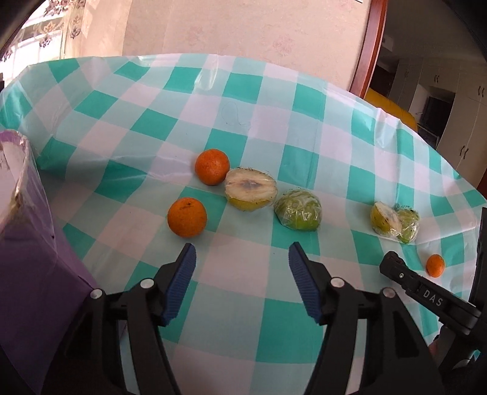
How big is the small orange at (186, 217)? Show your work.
True size: about 3.6 cm
Edges: (178, 235), (196, 199)
Apparent size = sqrt((196 - 178)^2 + (235 - 199)^2) = 40 px
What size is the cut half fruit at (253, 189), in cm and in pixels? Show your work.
True size: about 6.0 cm
Edges: (225, 189), (277, 189)
Apparent size = 277 - 225 = 52 px
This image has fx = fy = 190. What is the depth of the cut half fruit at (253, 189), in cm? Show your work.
Distance from the camera = focal length * true size / apparent size = 190 * 6.0 / 52 = 21.9 cm
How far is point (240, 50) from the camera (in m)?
0.53
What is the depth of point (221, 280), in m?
0.15
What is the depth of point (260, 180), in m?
0.22
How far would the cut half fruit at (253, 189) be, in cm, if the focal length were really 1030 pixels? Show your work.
Distance from the camera = focal length * true size / apparent size = 1030 * 6.0 / 52 = 118.8 cm
